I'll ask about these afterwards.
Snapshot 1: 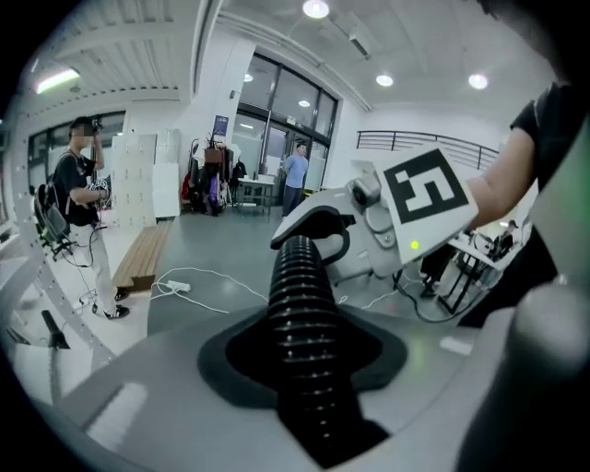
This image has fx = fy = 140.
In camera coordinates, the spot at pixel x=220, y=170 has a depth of 2.57 metres.
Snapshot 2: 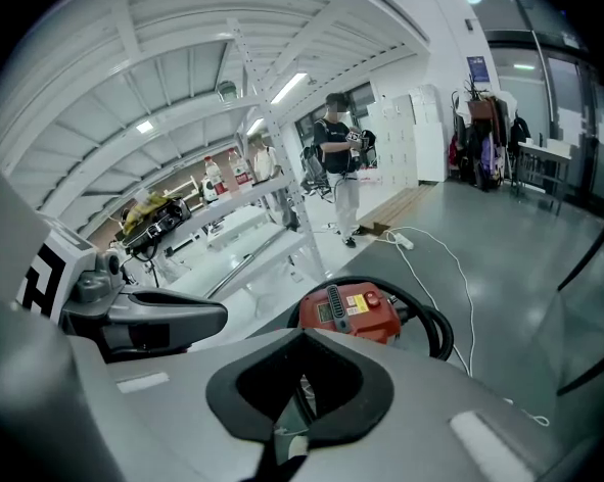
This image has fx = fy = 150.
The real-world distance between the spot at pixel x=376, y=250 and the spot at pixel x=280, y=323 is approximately 0.91 metres.
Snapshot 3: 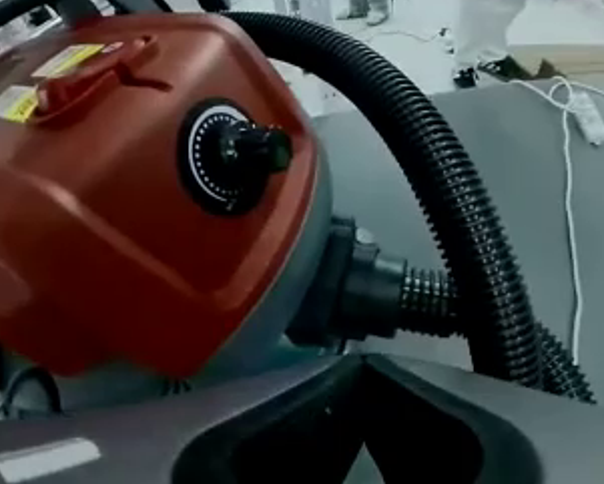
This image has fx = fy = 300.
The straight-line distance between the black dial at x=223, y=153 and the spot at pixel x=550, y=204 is 0.64 metres.
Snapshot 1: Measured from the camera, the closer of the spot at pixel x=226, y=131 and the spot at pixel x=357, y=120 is the spot at pixel x=226, y=131.
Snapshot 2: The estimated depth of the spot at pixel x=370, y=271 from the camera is 1.03 metres.
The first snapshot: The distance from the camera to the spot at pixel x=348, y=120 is 4.42 metres.
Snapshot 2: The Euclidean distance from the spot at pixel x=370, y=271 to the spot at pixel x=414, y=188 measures 2.62 metres.
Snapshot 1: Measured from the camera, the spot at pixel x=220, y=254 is 1.45 metres away.
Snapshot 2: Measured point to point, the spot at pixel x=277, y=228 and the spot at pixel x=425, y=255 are 1.15 metres apart.
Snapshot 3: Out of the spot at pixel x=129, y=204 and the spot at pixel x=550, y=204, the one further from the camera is the spot at pixel x=550, y=204.
